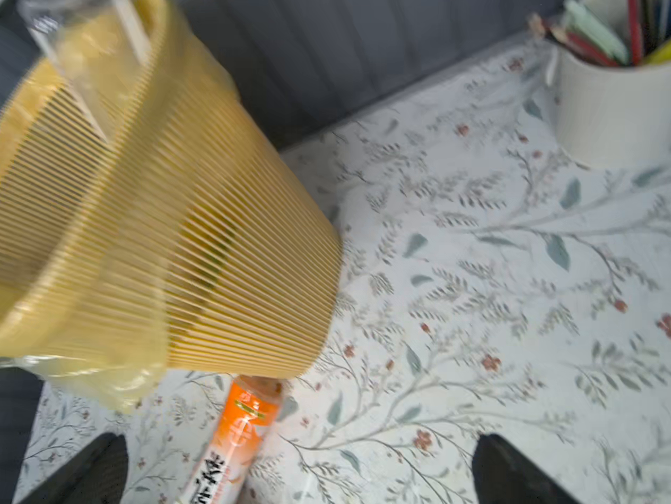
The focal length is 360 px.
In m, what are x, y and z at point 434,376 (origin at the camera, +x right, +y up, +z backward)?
(0.092, -0.112, -0.353)

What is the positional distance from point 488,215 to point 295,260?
8.11 inches

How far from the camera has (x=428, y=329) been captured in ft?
1.22

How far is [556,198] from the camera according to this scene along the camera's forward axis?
0.36m

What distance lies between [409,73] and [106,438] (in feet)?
1.74

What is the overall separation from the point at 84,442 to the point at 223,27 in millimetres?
603

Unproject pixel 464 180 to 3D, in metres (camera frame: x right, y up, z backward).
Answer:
(0.141, 0.075, -0.413)

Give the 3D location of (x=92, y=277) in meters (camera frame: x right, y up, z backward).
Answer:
(-0.122, -0.012, -0.168)

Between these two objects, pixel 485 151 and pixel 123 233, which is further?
pixel 485 151

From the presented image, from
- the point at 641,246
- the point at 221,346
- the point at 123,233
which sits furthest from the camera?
the point at 641,246

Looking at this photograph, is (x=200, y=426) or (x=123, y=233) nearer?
(x=123, y=233)

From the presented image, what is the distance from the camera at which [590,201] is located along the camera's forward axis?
351mm

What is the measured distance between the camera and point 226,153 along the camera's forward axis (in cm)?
24.9

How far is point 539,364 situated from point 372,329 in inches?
6.00

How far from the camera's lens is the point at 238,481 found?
36.3cm

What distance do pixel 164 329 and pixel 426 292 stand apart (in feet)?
0.86

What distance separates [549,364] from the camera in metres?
0.32

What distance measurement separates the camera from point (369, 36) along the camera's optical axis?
1.488 feet

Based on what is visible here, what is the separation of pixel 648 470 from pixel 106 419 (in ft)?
2.08

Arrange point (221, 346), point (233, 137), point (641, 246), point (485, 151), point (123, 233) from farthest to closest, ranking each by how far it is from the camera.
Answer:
point (485, 151), point (641, 246), point (221, 346), point (233, 137), point (123, 233)

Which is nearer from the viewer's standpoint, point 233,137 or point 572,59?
point 233,137

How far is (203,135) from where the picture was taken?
0.741 feet

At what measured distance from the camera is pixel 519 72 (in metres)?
0.43
